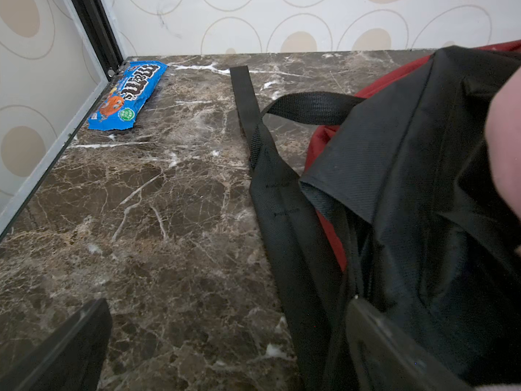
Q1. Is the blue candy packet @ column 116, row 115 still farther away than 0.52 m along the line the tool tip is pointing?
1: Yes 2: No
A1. 2

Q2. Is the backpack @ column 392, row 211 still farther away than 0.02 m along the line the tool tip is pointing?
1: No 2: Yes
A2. 2

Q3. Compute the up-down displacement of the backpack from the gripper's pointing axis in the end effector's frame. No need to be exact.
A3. up 0.01 m

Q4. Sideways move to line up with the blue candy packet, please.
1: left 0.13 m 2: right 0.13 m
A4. 1

